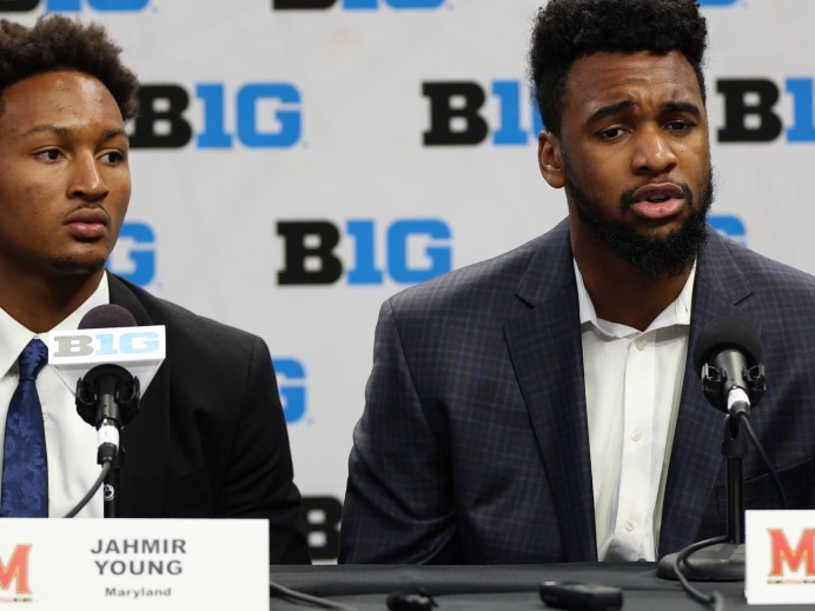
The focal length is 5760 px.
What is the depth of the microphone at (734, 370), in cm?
507.7
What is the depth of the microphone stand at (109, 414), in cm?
504.0
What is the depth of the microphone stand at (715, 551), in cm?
505.0
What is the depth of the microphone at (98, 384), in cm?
503.6
